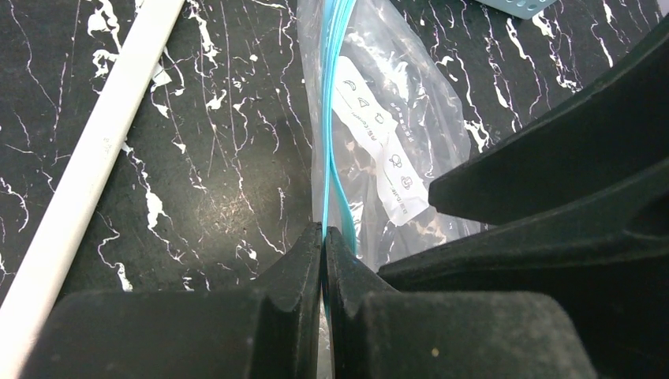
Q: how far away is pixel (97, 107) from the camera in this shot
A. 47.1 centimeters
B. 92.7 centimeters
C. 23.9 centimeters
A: C
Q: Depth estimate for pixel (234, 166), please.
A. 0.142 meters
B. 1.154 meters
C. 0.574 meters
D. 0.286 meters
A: D
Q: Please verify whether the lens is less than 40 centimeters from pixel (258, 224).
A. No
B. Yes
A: B
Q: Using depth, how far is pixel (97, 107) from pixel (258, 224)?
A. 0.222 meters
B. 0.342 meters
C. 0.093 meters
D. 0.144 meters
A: D
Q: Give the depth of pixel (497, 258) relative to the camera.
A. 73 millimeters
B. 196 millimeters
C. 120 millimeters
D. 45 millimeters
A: A
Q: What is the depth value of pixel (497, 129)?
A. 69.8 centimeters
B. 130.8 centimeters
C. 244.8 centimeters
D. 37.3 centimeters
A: D
